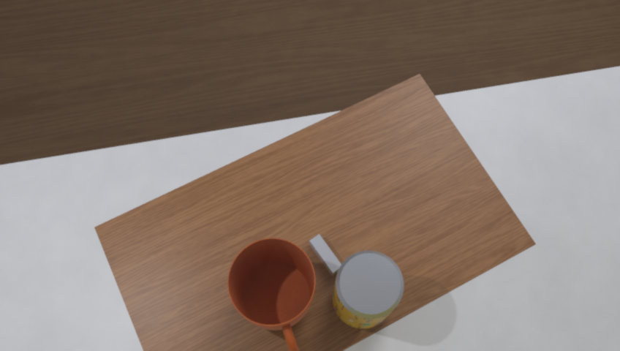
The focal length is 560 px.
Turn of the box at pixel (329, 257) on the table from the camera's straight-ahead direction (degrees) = 35
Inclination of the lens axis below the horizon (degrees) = 69
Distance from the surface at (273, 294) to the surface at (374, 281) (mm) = 153
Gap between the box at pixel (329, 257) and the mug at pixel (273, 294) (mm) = 28
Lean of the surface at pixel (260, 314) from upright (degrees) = 90
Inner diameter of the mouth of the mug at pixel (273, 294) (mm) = 94
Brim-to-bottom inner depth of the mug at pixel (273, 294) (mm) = 96
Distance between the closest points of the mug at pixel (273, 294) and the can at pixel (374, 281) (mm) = 22
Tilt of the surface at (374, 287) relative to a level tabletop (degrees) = 0
